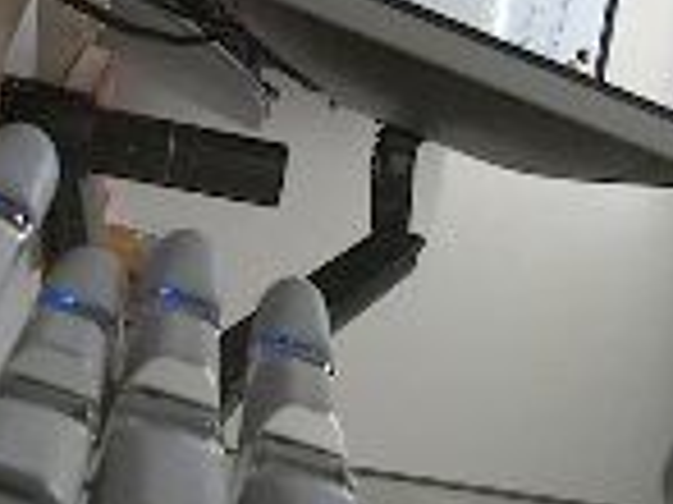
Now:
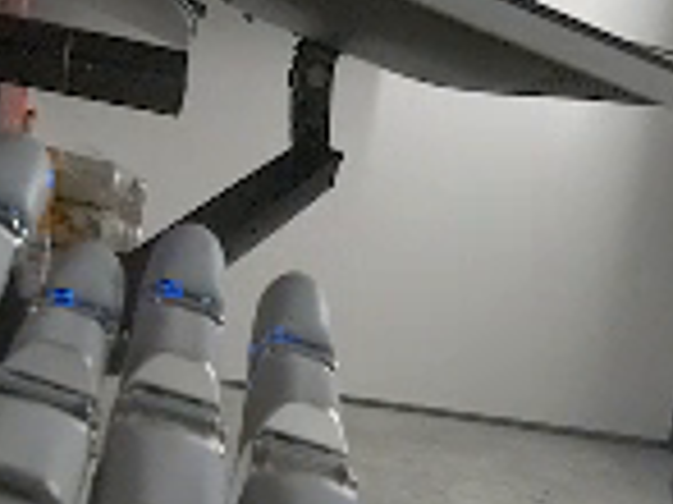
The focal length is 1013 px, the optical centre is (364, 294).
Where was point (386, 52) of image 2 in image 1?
[466, 137]
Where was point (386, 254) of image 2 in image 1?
[463, 340]
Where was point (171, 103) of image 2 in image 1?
[269, 194]
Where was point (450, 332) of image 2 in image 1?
[515, 411]
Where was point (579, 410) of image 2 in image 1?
[647, 493]
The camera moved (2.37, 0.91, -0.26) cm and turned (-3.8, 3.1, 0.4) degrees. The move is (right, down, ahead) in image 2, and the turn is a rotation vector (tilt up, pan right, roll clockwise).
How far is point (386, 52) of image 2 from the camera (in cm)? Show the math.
In image 1: (466, 137)
Lens distortion: small, but non-square pixels can throw off triangulation
Estimated depth ≈ 67.5 cm
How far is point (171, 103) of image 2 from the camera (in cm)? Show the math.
In image 1: (269, 194)
Lens distortion: small, but non-square pixels can throw off triangulation
Estimated depth ≈ 56.9 cm
